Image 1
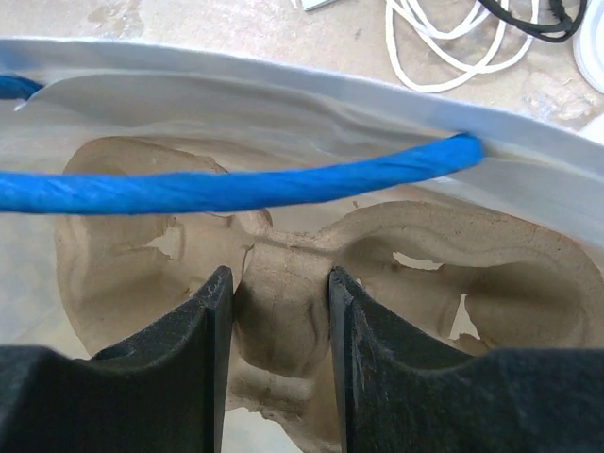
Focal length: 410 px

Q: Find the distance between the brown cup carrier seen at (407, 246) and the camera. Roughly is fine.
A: roughly 14 centimeters
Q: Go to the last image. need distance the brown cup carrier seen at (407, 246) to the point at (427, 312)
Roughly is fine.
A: roughly 6 centimeters
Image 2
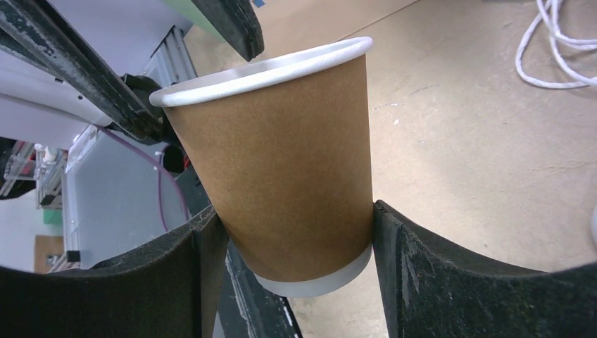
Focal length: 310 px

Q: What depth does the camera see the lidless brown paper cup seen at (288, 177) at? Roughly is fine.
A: roughly 10 centimeters
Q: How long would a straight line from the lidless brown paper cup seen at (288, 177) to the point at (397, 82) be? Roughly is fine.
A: roughly 30 centimeters
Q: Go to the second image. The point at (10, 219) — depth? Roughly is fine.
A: roughly 230 centimeters
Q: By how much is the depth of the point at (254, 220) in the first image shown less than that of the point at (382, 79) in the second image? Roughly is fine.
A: 23 centimeters
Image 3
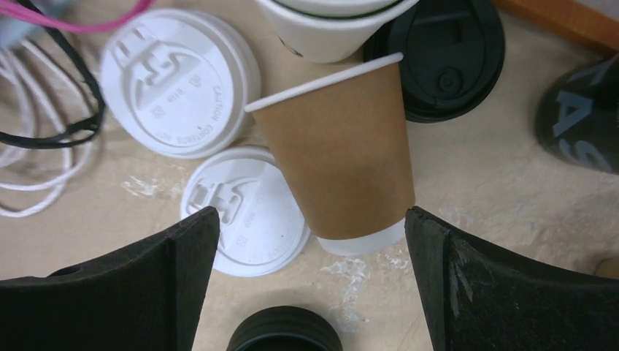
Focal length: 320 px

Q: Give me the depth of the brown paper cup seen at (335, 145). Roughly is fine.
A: roughly 15 centimeters
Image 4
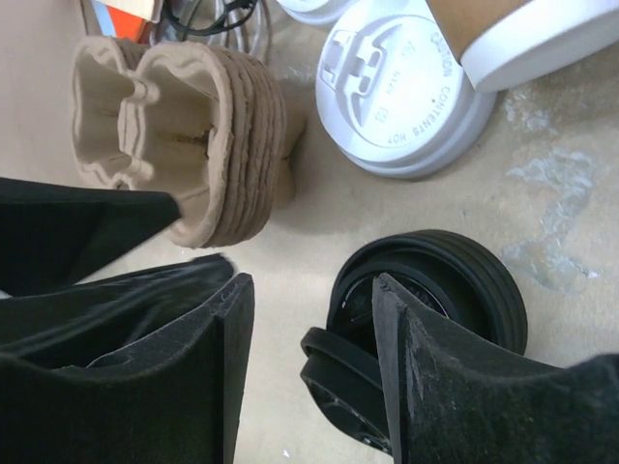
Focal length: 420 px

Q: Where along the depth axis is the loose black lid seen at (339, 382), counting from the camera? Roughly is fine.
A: roughly 18 centimeters
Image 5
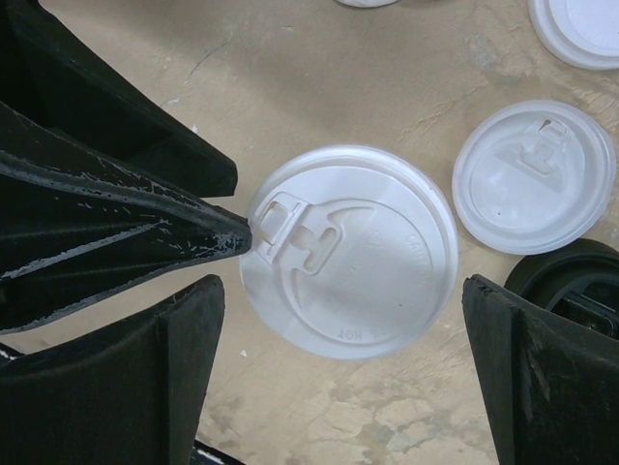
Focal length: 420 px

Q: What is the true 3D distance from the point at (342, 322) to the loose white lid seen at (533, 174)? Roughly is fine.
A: roughly 16 centimeters
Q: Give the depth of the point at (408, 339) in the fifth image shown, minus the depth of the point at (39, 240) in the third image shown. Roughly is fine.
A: -6 centimeters
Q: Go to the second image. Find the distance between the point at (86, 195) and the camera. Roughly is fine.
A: roughly 79 centimeters
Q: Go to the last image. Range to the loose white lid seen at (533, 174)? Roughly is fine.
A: roughly 25 centimeters
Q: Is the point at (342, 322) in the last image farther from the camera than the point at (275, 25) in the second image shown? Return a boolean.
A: false
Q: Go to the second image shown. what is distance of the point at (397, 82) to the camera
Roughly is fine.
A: roughly 35 centimeters
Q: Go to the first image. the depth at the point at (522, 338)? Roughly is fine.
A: roughly 16 centimeters
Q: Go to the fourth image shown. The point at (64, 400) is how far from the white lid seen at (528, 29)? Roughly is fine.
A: roughly 14 centimeters
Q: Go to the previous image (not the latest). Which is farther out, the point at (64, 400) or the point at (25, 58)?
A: the point at (25, 58)
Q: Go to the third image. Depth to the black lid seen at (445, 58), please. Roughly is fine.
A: roughly 19 centimeters
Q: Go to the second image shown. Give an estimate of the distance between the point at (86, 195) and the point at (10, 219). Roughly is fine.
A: roughly 226 centimeters
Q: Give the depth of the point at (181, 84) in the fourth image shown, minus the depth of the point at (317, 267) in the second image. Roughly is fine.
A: 13 centimeters
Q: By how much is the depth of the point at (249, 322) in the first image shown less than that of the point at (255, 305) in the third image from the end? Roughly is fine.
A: 10 centimeters
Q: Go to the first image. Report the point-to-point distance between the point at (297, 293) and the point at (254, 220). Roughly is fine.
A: roughly 3 centimeters
